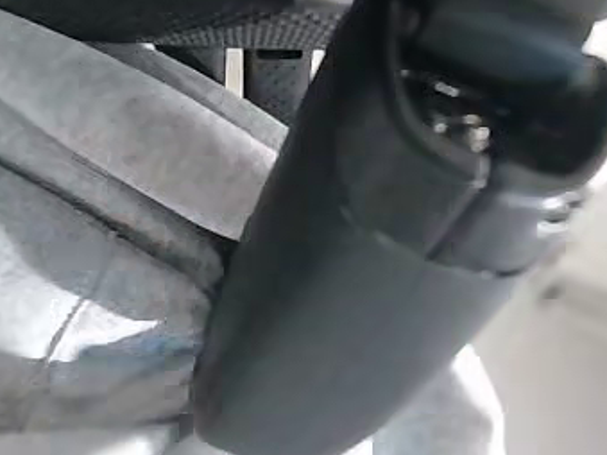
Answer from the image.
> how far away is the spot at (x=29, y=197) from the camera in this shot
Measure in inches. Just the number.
3.1
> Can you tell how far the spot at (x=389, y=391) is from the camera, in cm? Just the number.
7.3
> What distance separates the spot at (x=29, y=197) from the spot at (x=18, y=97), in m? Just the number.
0.015
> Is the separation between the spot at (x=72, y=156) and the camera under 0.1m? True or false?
True.
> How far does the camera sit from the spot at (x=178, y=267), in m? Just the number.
0.083
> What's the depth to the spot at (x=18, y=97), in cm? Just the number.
7.6
